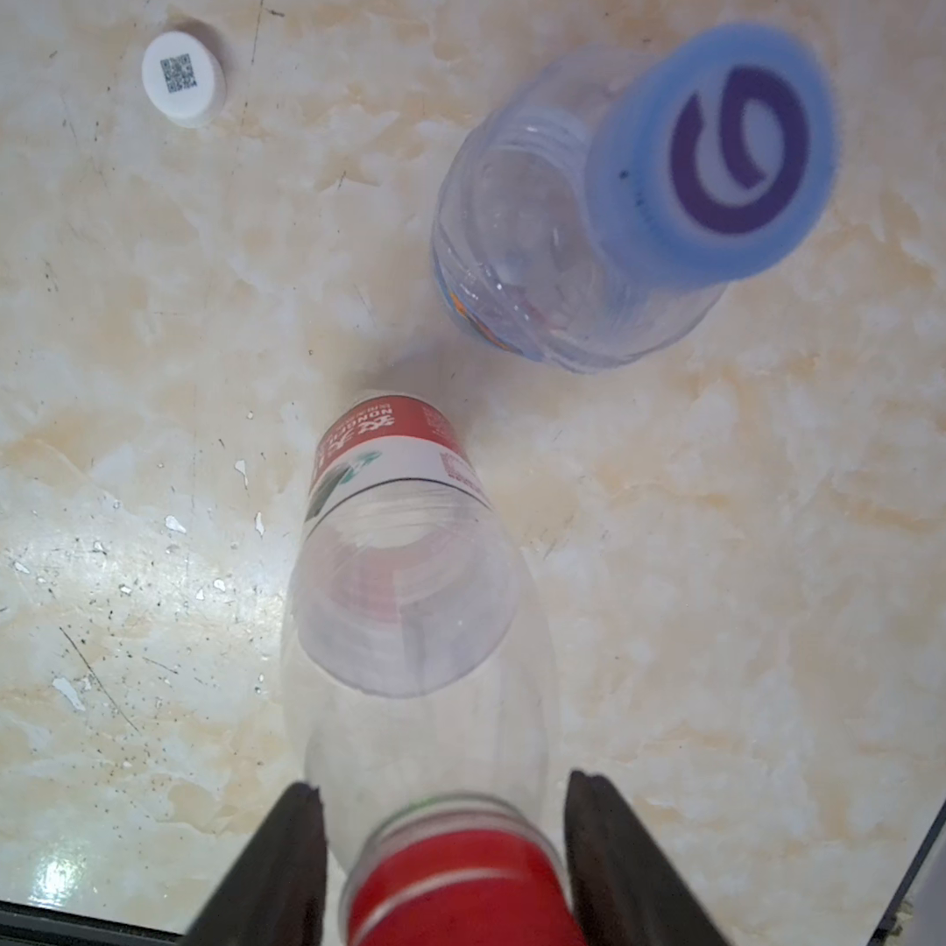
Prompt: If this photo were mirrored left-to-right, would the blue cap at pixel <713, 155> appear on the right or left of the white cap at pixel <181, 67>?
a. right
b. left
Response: b

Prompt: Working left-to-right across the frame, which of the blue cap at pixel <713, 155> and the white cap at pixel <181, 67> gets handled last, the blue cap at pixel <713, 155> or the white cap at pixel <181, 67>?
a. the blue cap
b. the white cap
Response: a

